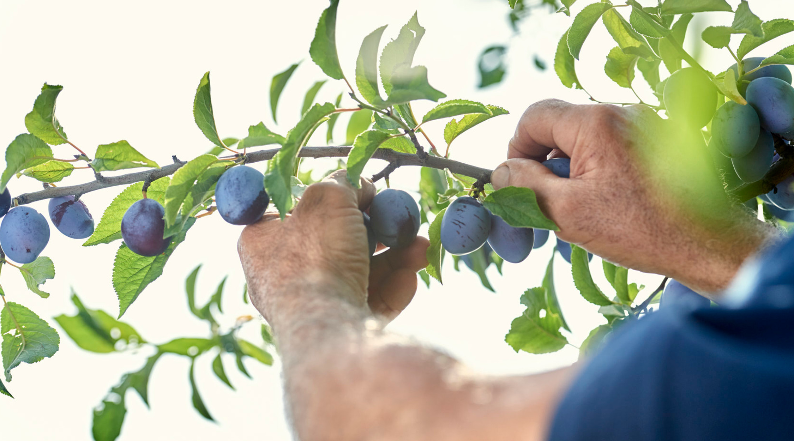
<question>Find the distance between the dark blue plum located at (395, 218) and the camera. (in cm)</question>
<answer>51.7 cm</answer>
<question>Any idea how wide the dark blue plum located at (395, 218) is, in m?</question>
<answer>0.035 m</answer>
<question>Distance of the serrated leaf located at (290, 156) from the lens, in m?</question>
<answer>0.442 m</answer>
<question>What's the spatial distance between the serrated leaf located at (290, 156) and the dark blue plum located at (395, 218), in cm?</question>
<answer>10.6 cm</answer>
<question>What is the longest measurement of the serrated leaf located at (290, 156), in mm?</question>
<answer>65 mm</answer>
